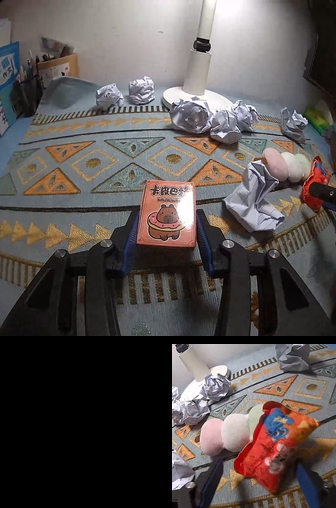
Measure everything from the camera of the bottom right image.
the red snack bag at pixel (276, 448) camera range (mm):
101
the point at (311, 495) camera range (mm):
69
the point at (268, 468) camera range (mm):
103
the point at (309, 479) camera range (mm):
77
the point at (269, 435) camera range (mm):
107
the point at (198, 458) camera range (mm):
176
